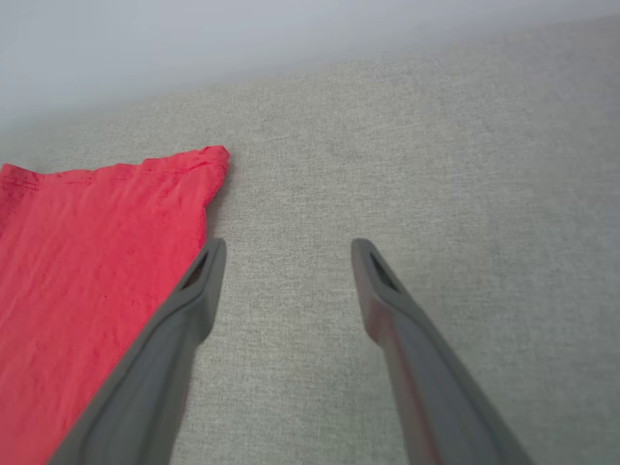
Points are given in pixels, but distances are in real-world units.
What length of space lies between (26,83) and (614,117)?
733 millimetres

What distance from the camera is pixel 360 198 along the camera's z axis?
20.7 centimetres

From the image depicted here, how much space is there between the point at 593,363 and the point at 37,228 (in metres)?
0.394

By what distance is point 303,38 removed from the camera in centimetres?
40.4

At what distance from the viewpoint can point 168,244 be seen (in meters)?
0.216

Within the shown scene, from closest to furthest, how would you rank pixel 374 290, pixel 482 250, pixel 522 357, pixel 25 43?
pixel 374 290, pixel 522 357, pixel 482 250, pixel 25 43

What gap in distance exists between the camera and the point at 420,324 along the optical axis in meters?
0.078

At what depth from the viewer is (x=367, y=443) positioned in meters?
0.154

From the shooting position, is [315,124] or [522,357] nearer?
[522,357]

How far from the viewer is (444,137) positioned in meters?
0.216

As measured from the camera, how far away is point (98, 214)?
24.6cm

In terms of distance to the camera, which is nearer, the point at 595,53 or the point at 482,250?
the point at 482,250

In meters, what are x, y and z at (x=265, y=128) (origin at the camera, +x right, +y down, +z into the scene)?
(-0.036, -0.085, 0.253)

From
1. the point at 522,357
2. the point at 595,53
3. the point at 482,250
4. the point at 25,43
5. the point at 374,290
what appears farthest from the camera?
the point at 25,43

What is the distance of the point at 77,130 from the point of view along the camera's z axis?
1.031ft

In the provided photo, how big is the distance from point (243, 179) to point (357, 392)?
0.158 m

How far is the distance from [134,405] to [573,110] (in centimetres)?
27.8

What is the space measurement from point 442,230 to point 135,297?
0.665 ft

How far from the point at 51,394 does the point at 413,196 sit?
0.886 ft

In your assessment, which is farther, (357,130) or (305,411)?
(357,130)

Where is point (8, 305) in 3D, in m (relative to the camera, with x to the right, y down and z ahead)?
(-0.241, 0.059, 0.227)

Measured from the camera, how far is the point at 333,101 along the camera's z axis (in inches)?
9.93

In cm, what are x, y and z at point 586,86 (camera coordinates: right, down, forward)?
(18.6, -9.8, 21.7)
